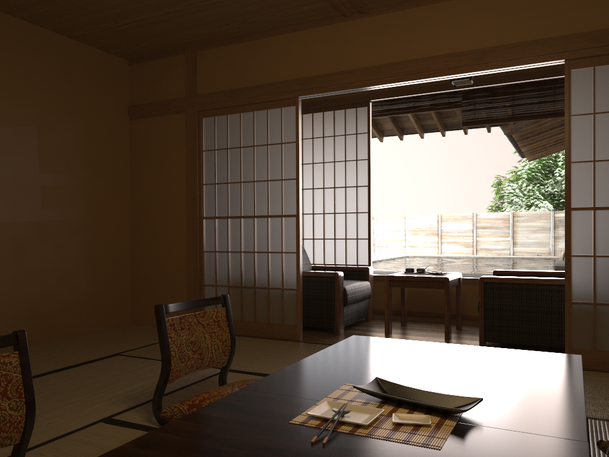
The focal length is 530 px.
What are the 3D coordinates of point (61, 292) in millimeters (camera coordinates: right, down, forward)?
(-1996, 439, 4331)

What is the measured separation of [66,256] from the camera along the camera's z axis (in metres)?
4.37

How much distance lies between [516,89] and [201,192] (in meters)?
3.14

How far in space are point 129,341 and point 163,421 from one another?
205 centimetres

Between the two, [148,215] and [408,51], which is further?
[148,215]

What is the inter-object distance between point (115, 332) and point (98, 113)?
6.36 ft

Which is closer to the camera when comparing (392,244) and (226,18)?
(226,18)

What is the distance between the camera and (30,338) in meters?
4.08

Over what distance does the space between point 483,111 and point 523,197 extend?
35.0 feet

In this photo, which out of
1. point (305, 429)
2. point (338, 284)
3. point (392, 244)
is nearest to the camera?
point (305, 429)

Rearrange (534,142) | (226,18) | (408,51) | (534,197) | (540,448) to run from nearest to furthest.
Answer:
(540,448), (408,51), (226,18), (534,142), (534,197)

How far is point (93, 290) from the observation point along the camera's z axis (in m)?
4.61

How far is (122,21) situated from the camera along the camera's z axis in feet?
13.3

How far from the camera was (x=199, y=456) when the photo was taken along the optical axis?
1.19 m

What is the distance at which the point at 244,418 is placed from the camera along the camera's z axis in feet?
4.70

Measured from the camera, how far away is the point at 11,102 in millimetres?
3946

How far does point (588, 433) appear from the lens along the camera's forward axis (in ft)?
7.34

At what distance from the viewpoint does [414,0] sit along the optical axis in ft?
12.3

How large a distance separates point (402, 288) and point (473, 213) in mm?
6834

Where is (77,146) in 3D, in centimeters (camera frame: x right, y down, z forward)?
(-193, -78, 447)

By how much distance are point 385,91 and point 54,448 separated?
15.1ft

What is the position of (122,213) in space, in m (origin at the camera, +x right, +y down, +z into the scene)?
(-1.70, -0.24, 4.92)

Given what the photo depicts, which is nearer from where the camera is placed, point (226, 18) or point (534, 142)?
point (226, 18)
